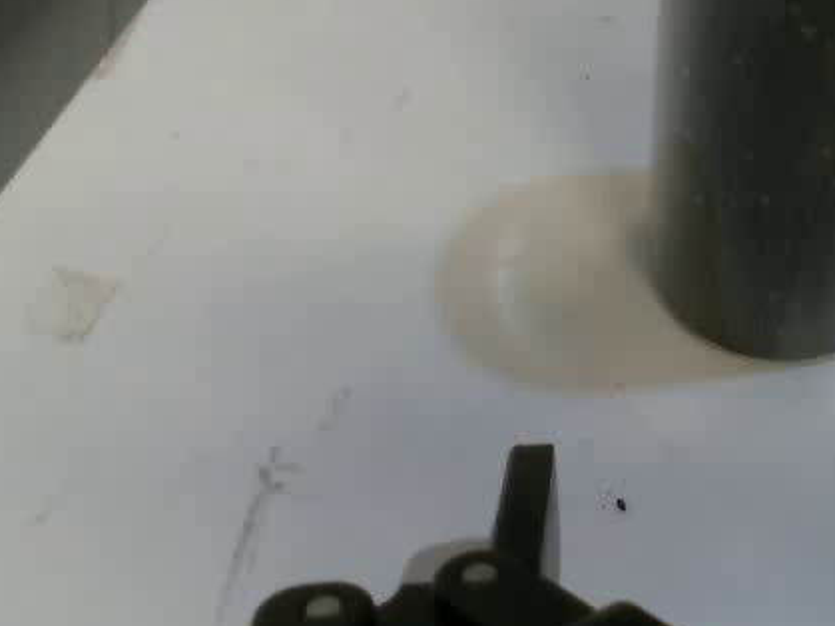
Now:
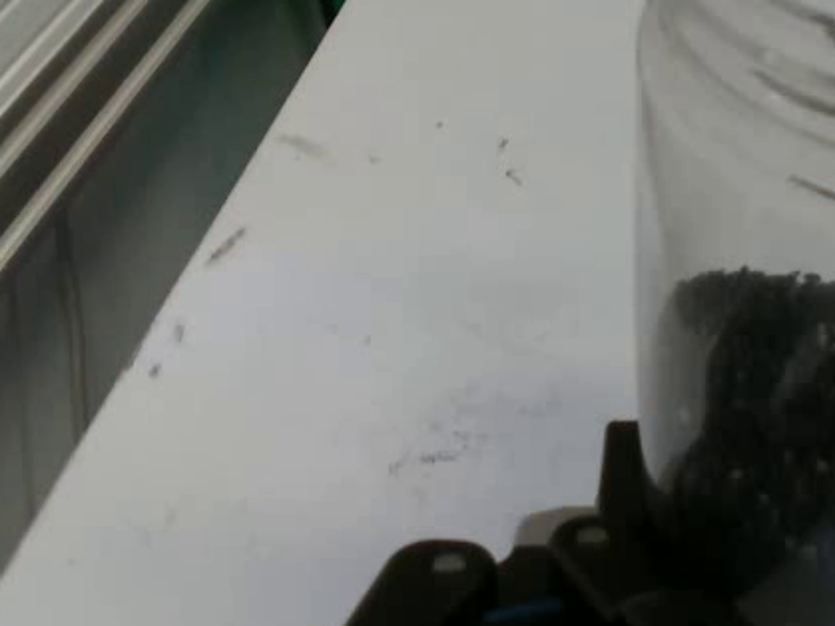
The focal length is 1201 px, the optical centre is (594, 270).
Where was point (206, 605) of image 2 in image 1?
[328, 43]
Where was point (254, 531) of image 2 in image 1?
out of view
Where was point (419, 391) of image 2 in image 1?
out of view
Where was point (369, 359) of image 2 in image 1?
out of view
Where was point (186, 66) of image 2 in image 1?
out of view
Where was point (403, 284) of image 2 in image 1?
out of view
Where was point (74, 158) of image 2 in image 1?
out of view
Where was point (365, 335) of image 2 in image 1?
out of view
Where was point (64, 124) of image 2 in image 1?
out of view
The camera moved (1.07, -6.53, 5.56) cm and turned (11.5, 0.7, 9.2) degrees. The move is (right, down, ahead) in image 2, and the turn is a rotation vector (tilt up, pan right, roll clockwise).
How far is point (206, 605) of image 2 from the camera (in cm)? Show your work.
Match in image 1: (328, 43)
Lens distortion: small
Without the rotation = (328, 43) rotated by (-11.5, -0.7, -9.2) degrees = (303, 331)
Parallax in y = 331 - 605 = -274 px
Pixels from centre = 331 - 270 = 61 px
Depth = (focal length · move down - pixels from centre · move ahead) / parallax = (1201 · (-6.53) - 61 · 5.56) / (-274) = (-7842.53 - 339.16) / (-274) = -8181.69 / (-274) = 29.9 cm
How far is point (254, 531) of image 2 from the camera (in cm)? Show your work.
Match in image 1: out of view, so can't triangulate
Depth by eye ≈ 31.8 cm
